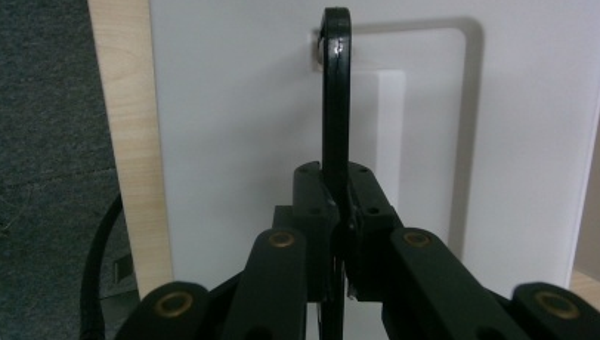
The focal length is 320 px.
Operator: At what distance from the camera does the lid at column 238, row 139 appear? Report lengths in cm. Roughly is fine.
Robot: 18 centimeters
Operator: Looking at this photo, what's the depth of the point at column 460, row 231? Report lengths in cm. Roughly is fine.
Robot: 20 centimeters
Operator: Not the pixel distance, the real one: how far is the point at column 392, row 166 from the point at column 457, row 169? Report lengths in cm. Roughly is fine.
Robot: 4 centimeters
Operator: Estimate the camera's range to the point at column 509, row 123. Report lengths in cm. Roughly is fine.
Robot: 18 centimeters
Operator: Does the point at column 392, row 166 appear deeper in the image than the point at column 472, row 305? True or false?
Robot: true
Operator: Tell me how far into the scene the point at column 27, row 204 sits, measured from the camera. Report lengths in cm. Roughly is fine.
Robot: 81 centimeters
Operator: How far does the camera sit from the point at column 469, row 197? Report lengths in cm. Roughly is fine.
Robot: 19 centimeters
